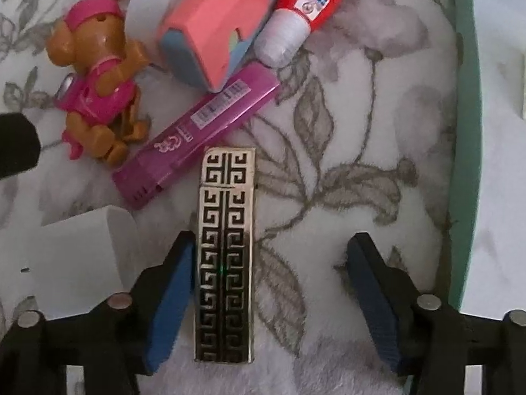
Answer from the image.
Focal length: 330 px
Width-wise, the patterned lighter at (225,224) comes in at 1.9 cm.
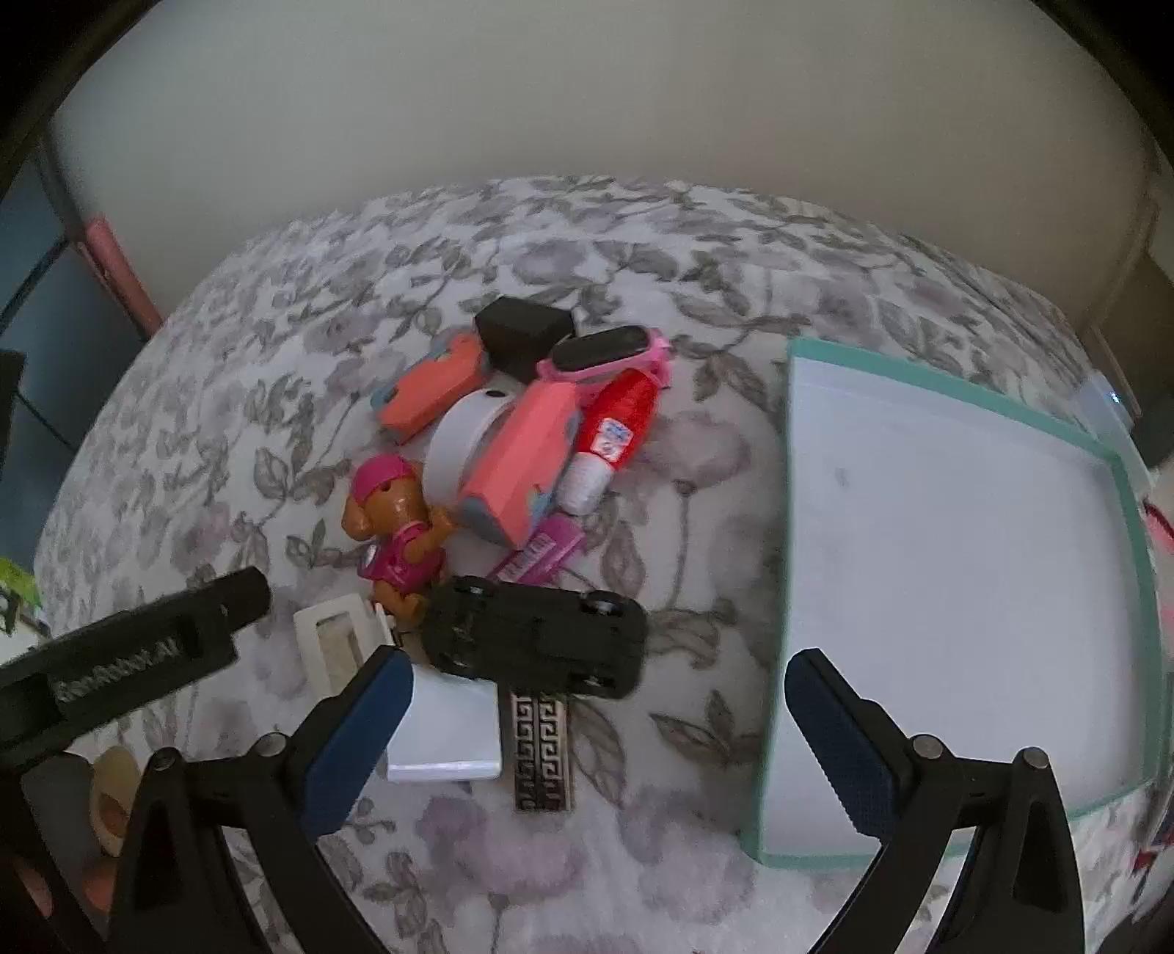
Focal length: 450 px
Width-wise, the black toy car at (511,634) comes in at 3.4 cm.
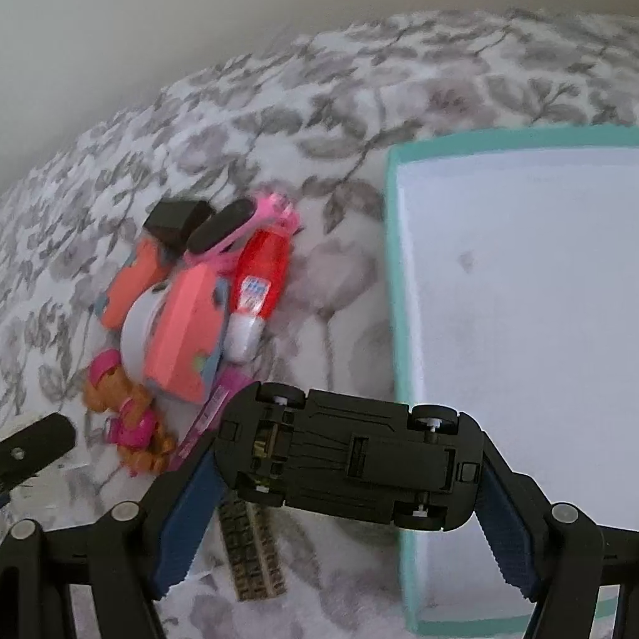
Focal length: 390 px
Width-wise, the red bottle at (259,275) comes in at 2.5 cm.
